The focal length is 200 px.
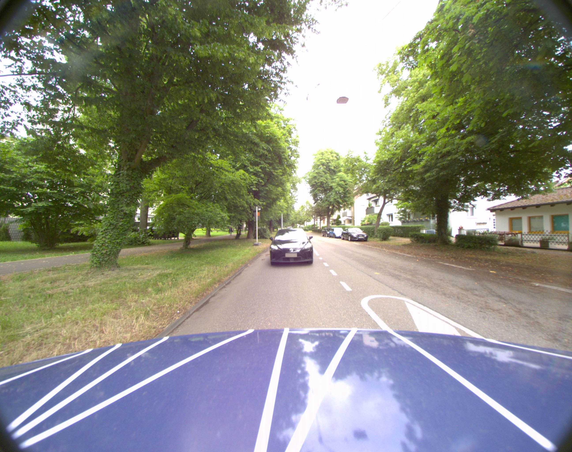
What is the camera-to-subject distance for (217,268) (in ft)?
23.9

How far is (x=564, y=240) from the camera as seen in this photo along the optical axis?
10468 mm

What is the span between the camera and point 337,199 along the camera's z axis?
1359 inches

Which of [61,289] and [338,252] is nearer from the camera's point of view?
[61,289]

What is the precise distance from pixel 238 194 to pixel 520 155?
14974mm

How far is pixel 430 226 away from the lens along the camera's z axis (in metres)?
20.7

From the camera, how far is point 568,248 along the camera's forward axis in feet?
33.4

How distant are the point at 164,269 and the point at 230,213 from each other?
22.0 ft

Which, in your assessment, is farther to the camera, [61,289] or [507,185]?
[507,185]

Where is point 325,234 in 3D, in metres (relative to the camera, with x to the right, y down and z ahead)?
(6.04, 0.90, 31.74)

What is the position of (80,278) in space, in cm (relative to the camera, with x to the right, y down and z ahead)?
(-560, 135, 544)

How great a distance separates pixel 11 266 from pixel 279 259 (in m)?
9.67

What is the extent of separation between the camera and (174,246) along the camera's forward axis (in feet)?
49.7

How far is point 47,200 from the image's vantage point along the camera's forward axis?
11212 millimetres

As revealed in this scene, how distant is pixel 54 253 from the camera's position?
1104cm

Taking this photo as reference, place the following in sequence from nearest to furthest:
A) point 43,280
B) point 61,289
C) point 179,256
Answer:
point 61,289 < point 43,280 < point 179,256

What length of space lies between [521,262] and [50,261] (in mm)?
19848

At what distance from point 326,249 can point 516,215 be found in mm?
14355

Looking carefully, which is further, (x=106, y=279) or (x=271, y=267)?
(x=271, y=267)

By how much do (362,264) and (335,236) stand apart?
17.6m

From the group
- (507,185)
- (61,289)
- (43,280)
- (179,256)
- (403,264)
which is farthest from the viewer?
(507,185)

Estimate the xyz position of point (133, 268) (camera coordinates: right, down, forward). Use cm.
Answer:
(-559, 145, 730)

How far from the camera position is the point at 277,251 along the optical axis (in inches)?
310
